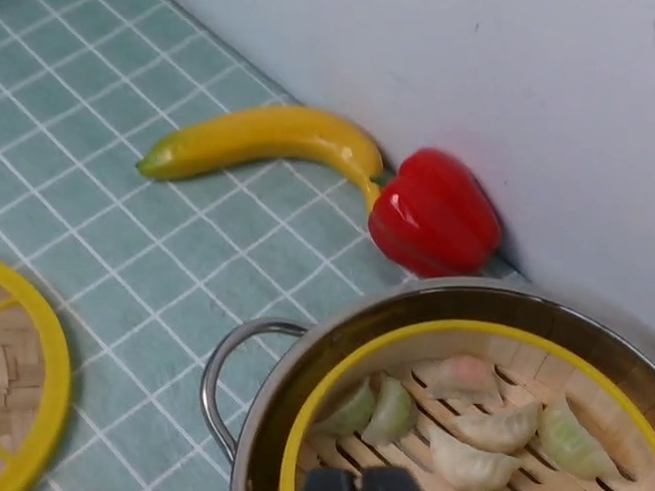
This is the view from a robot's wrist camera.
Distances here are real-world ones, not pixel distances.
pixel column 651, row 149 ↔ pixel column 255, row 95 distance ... 33 cm
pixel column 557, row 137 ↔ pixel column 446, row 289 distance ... 11 cm
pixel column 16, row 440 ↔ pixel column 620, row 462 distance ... 35 cm
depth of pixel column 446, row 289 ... 53 cm
